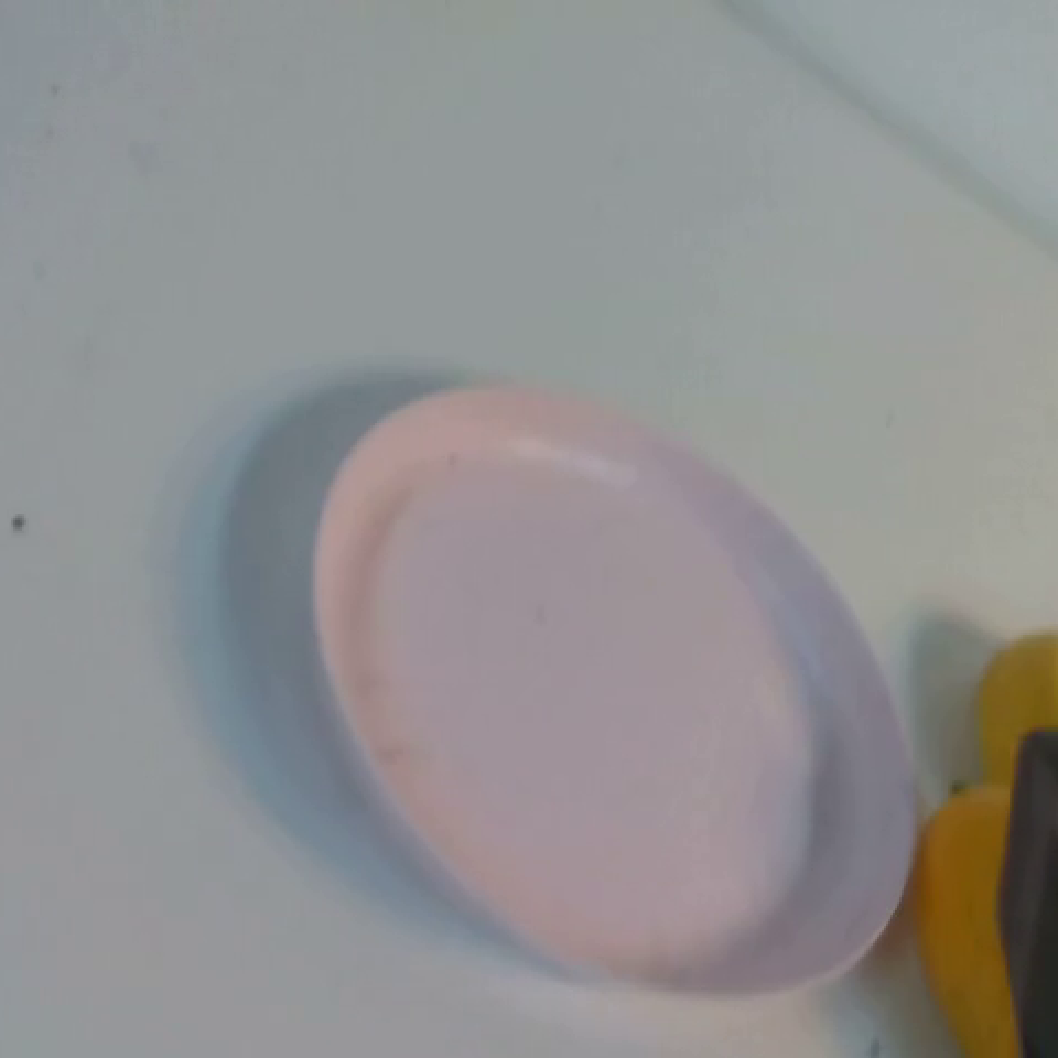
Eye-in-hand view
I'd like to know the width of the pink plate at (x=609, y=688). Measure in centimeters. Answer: 18.1
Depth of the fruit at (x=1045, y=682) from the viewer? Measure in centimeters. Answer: 42.2
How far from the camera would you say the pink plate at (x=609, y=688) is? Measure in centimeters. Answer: 36.4
